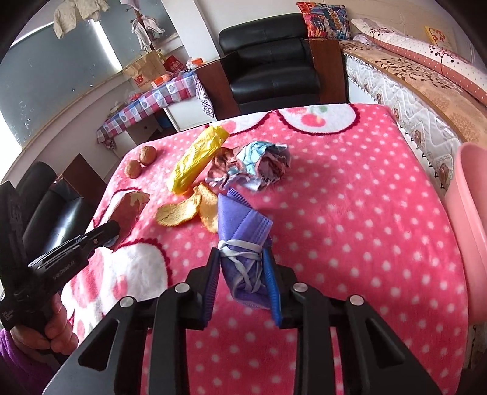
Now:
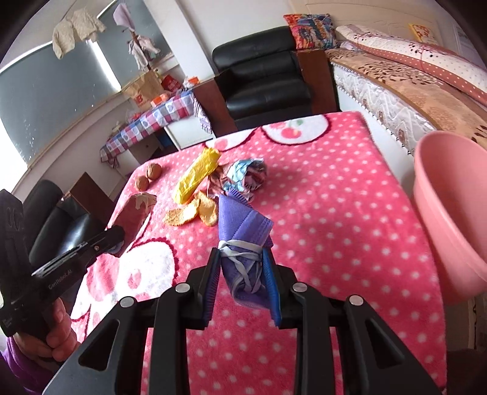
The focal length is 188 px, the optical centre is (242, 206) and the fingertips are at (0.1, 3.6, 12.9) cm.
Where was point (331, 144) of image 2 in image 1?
[361, 139]
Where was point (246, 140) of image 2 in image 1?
[259, 124]
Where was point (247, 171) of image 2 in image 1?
[265, 155]
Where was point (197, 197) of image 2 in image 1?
[198, 191]
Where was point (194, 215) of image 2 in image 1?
[193, 215]
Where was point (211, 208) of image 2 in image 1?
[214, 207]
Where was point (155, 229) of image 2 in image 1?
[145, 227]
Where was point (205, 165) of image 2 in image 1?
[208, 141]
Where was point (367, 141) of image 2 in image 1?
[402, 142]
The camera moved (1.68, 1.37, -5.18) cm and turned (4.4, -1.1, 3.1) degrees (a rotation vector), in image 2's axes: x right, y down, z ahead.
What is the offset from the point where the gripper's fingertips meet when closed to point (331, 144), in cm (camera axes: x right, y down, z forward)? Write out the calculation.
Match in image 1: (361, 139)
Lens distortion: too large to triangulate
Depth by eye ≈ 24.1 cm
Right of the camera ≈ 13.0 cm
Down from the camera ≈ -9.0 cm
Offset = (right, down, depth) − fingertips = (13.0, -9.0, 24.1) − (0.1, 3.6, 12.9) = (12.9, -12.6, 11.2) cm
Between the fingers? no
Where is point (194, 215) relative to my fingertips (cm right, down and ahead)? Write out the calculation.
Match in image 1: (193, 215)
Lens distortion: small
Without the rotation = (193, 215) rotated by (-4.4, 1.1, -3.1) degrees = (197, 232)
Disparity in y = 232 − 215 = 17 px
Pixels from centre = 232 − 206 = 26 px
Depth = (focal length × move down − pixels from centre × move ahead) ÷ disparity = (188 × 1.37 − 26 × (-5.18)) ÷ 17 = (257.56 − (-134.68)) ÷ 17 = 392.24 ÷ 17 = 23.1 cm
Right of the camera = (x − centre x) × depth ÷ focal length = (194 − 242) × 23.1 ÷ 188 = -5.9 cm
Down from the camera = (y − centre y) × depth ÷ focal length = (215 − 206) × 23.1 ÷ 188 = 1.1 cm
Offset = (right, down, depth) − fingertips = (-5.9, 1.1, 23.1) − (0.1, 3.6, 12.9) = (-6.0, -2.5, 10.2) cm
Between the fingers? no
